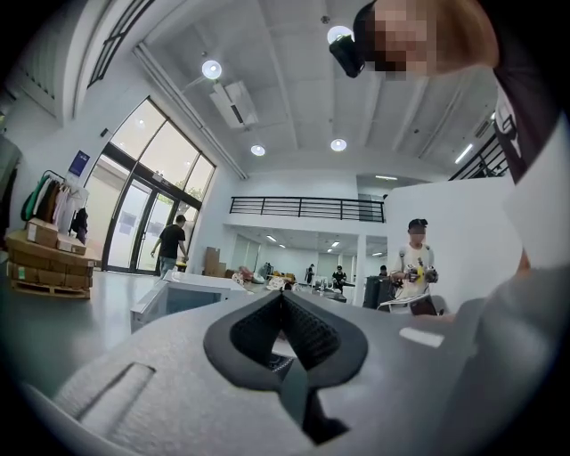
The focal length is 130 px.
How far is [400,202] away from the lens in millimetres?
3161

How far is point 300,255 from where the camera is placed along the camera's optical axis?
240.89 inches

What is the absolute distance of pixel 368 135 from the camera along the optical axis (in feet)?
12.785

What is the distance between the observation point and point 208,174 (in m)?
4.622

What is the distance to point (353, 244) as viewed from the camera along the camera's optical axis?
483.7cm

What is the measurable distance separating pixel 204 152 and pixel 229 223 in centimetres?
284.8

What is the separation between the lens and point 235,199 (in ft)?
18.132

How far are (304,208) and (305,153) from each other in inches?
98.39

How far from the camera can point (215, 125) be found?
147.40 inches

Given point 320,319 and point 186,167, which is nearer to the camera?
point 320,319

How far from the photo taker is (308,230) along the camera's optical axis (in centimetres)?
443.9

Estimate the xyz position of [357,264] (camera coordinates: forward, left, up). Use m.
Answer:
(3.780, -2.307, -1.176)

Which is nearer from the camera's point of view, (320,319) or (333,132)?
(320,319)

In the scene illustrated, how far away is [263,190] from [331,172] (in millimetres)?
2779

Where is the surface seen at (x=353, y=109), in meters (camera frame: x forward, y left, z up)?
(3.132, -2.195, 3.698)

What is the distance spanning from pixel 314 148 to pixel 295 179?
1.510 meters

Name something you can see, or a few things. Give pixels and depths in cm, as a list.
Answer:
- microwave [183, 290]: 55.7 cm

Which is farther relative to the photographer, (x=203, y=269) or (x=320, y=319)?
(x=203, y=269)
